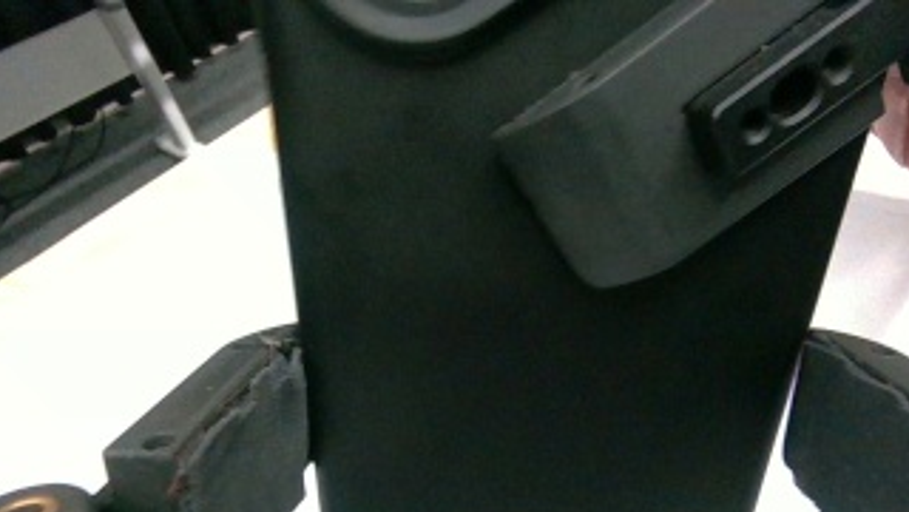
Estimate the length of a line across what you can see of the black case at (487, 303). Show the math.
Real size ≈ 7.1 cm
Edges: (303, 326), (824, 262)
Size in the image = sqrt((824 - 303)^2 + (326 - 262)^2) = 525 px
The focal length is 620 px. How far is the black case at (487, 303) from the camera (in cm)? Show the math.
Depth = focal length * real size / size in the image = 620 * 7.1 / 525 = 8.4 cm
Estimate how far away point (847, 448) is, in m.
0.08
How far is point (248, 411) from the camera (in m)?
0.07
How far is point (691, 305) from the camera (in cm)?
8.3
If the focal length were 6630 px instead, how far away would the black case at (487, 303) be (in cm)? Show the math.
Depth = focal length * real size / size in the image = 6630 * 7.1 / 525 = 89.7 cm
